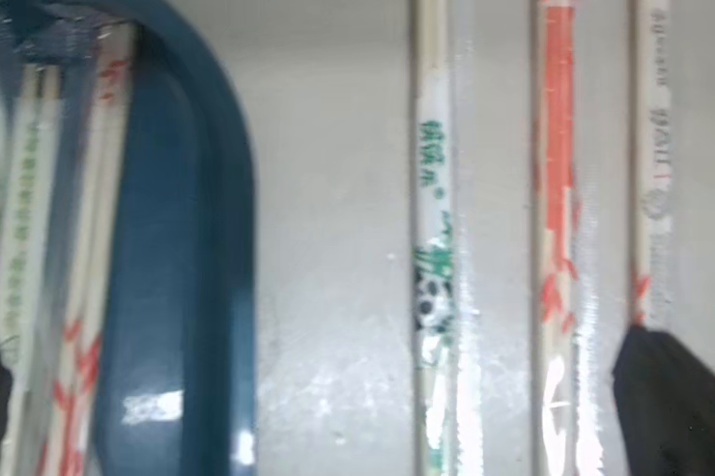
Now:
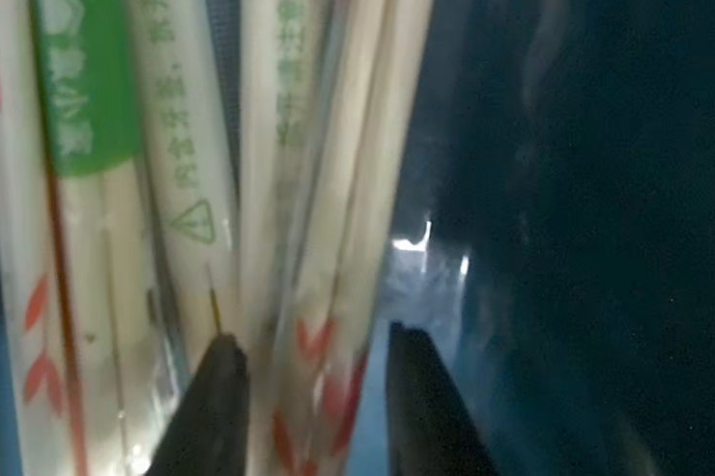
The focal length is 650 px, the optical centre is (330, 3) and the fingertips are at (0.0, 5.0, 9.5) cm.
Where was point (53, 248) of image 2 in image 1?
out of view
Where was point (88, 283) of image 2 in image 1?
out of view
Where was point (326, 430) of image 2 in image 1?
[79, 378]
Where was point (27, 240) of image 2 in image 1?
out of view
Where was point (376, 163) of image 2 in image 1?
[99, 237]
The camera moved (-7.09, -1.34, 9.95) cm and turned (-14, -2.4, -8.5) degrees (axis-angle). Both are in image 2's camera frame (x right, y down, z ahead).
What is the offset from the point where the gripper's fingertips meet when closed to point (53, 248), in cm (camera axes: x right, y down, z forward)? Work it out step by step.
Match in image 1: out of view, so can't triangulate
Depth: about 9.0 cm
Right of the camera: about -3.8 cm
Down from the camera: about 3.2 cm
From the fingertips = (right, down, depth) - fingertips = (-3.8, 3.2, 9.0) - (0.0, 5.0, 9.5) = (-3.8, -1.8, -0.5) cm
Between the fingers? no
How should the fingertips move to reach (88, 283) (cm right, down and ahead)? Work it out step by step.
Match in image 1: out of view, so can't triangulate
Depth: about 8.9 cm
Right of the camera: about -3.3 cm
Down from the camera: about 3.6 cm
From the fingertips = (right, down, depth) - fingertips = (-3.3, 3.6, 8.9) - (0.0, 5.0, 9.5) = (-3.3, -1.4, -0.6) cm
Between the fingers? maybe
